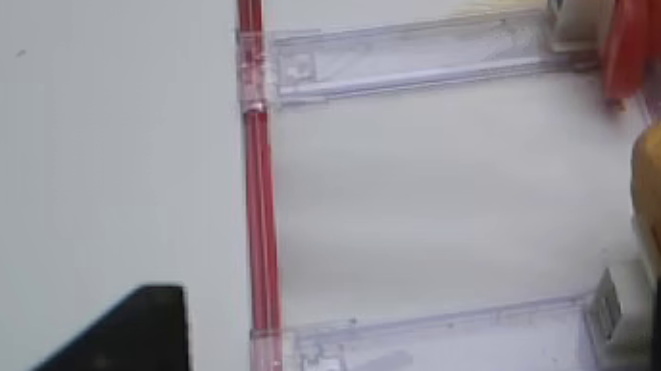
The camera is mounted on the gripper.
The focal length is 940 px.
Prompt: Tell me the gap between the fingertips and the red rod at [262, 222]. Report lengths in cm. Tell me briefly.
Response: My estimate: 23.0 cm.

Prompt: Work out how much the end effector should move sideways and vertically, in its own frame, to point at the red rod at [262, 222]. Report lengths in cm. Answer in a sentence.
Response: Move the gripper 5.5 cm left and 8.6 cm down.

